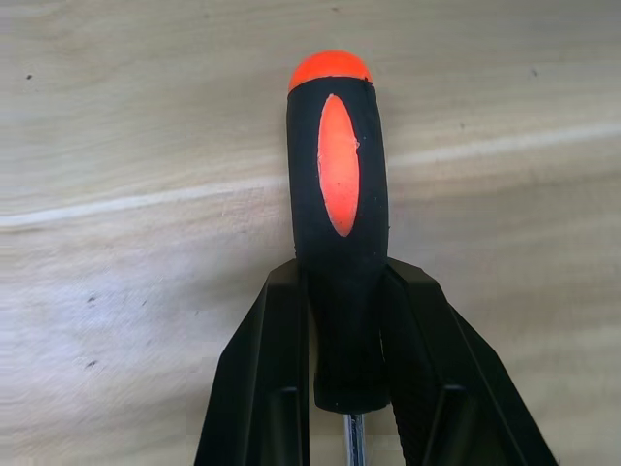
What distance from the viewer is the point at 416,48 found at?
4.84 inches

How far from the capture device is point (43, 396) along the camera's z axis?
0.347ft

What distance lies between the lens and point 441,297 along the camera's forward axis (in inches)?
2.94

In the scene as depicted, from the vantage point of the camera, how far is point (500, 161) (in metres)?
0.12

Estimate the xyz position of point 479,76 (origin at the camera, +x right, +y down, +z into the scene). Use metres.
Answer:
(0.055, -0.051, 0.122)

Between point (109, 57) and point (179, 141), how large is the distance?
0.04m

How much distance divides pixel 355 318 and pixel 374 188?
0.03 metres

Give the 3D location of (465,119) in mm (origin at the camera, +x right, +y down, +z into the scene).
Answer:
(49, -36, 120)

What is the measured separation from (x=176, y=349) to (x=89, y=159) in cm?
6.3

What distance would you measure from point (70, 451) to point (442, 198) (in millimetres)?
129

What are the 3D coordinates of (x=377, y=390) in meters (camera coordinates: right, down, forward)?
(0.016, 0.036, 0.088)

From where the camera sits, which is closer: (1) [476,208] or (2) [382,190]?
(2) [382,190]

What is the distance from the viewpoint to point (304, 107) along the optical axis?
9.5cm

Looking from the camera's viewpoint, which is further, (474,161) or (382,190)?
(474,161)

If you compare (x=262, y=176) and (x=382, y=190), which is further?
(x=262, y=176)

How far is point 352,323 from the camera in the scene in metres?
0.09

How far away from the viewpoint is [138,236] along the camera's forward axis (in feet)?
0.37

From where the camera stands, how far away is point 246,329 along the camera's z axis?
7.3 cm

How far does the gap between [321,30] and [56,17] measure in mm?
86

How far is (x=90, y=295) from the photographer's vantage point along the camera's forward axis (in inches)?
4.31
